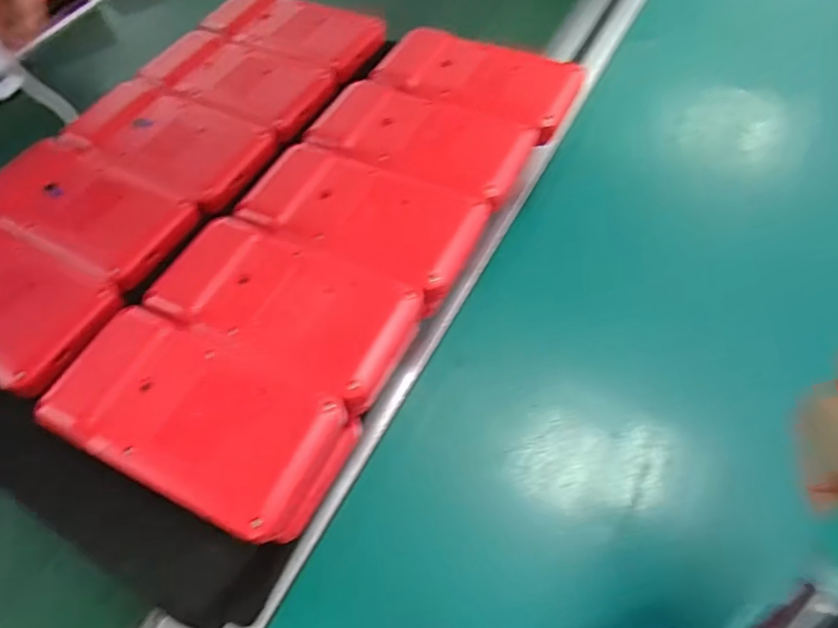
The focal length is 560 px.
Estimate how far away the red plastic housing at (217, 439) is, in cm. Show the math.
Edge pixels: (79, 355), (326, 493)
True size ≈ 12.4 cm
Apparent size = √((326 − 79)² + (493 − 355)²) = 283 px
Depth = focal length × true size ÷ apparent size = 560 × 12.4 ÷ 283 = 24.5 cm
